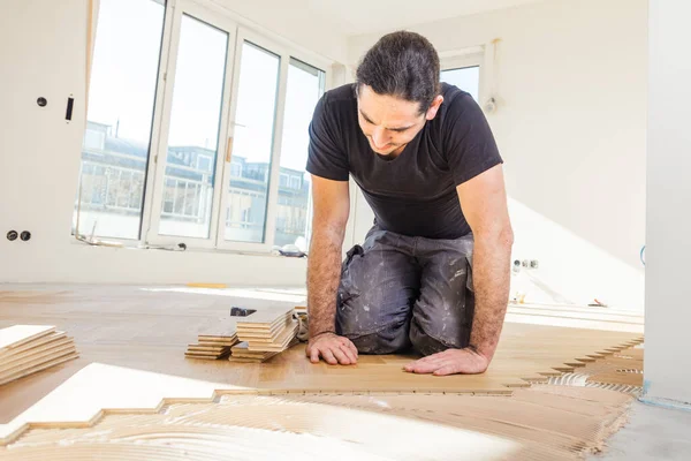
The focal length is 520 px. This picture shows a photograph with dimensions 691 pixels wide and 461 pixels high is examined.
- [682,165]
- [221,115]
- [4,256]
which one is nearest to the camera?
[682,165]

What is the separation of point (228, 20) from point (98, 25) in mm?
1351

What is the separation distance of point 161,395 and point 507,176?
5.05 meters

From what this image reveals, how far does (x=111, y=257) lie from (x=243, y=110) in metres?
2.06

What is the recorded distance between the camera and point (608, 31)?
5035 mm

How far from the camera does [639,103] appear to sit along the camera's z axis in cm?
487

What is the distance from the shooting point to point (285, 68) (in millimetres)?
5703

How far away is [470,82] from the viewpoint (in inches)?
234

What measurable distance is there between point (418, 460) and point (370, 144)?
3.21 ft

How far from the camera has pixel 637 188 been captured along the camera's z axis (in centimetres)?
482

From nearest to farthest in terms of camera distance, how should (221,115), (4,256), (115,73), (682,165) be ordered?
(682,165)
(4,256)
(115,73)
(221,115)

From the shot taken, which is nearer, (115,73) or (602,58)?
(115,73)

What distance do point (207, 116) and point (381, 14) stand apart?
239 cm

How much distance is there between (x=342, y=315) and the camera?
177 centimetres

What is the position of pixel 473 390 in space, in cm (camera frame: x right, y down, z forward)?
(30, 38, 122)

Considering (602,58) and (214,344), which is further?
(602,58)

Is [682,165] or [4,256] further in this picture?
[4,256]

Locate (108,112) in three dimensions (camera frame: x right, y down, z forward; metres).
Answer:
(-1.93, -0.96, 4.20)

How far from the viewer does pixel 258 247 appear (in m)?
5.47

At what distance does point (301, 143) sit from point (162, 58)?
6.33ft

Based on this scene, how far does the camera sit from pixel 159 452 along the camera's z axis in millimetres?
746

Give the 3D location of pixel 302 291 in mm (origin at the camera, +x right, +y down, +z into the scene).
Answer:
(-397, 556, 4746)

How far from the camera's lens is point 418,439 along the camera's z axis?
0.85 meters
